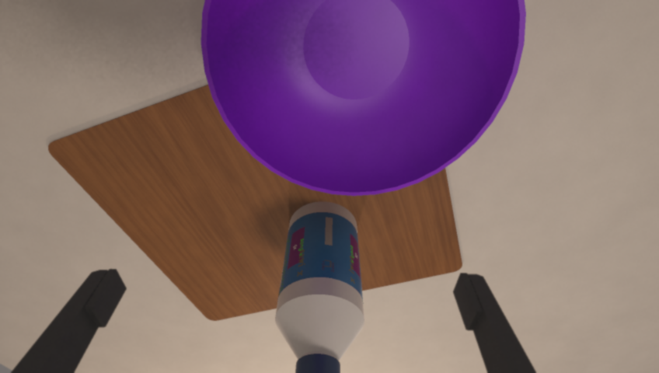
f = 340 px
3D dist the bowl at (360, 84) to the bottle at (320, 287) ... 0.15 metres.
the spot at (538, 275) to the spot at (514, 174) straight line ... 0.15 metres.
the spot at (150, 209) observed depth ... 0.33 metres.
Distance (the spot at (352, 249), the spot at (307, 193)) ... 0.07 metres.
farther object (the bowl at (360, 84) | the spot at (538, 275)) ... The spot at (538, 275).
